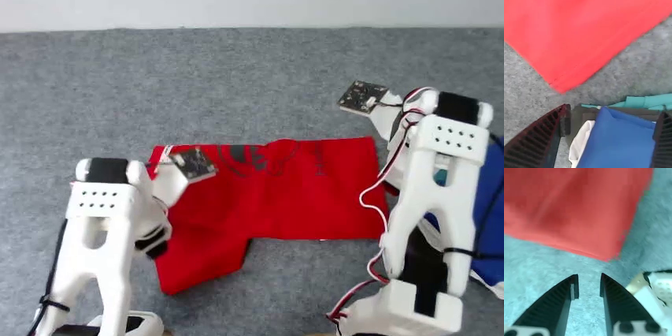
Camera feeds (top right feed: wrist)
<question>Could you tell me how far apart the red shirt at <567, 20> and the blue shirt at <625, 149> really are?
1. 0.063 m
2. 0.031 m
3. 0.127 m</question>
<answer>3</answer>
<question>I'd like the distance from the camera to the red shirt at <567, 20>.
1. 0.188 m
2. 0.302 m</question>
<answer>1</answer>
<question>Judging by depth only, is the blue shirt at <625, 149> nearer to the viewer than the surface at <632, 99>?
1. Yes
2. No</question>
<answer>1</answer>
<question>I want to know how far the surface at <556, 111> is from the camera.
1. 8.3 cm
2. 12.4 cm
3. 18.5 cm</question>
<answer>2</answer>
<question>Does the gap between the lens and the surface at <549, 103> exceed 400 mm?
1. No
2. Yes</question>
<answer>1</answer>
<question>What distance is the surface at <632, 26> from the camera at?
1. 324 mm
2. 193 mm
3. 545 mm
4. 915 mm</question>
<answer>2</answer>
